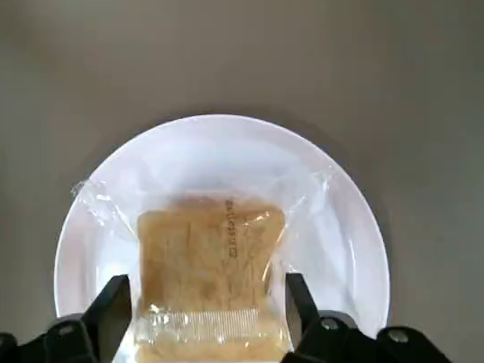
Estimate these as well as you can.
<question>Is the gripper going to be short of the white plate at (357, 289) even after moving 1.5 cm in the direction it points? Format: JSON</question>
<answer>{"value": true}</answer>
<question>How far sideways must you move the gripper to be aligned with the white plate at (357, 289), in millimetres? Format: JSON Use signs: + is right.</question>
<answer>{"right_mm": 78}</answer>
